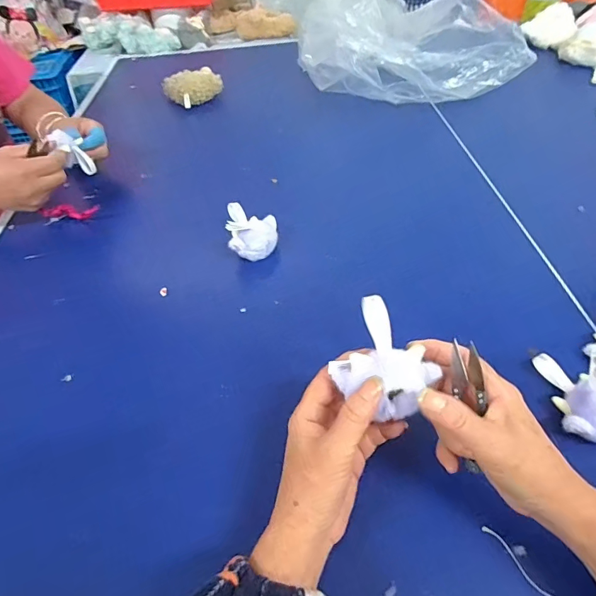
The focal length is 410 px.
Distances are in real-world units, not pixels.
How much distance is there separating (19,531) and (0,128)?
70.2cm

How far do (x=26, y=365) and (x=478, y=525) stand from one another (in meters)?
0.463

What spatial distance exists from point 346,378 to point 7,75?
91.4cm

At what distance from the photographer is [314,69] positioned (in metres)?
0.862

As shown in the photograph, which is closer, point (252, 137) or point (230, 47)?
point (252, 137)

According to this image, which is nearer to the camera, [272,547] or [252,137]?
[272,547]

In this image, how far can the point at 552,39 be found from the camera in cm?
96.7

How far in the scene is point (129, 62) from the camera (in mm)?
1128

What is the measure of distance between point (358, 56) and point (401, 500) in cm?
68.5

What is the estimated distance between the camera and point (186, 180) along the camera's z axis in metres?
0.726

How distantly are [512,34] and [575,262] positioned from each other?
0.557 metres

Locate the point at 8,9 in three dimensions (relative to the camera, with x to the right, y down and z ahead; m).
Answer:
(-0.835, -0.833, 1.191)

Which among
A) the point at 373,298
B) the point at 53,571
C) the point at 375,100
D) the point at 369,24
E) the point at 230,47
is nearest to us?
the point at 373,298

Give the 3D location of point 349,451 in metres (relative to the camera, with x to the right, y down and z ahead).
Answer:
(0.033, 0.100, 0.269)

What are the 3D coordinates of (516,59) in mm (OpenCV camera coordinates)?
(435, -475, 823)

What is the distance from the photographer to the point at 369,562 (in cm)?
30.0

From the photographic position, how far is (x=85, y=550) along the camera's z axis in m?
0.368

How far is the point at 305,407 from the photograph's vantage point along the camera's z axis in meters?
0.307

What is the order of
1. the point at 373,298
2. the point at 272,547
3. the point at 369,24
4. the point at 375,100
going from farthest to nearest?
the point at 375,100 > the point at 369,24 > the point at 373,298 > the point at 272,547

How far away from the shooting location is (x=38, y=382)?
0.437 meters

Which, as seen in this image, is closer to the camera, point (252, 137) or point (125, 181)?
point (125, 181)

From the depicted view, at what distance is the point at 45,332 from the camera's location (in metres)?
0.476

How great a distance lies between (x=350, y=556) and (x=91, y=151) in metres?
0.659
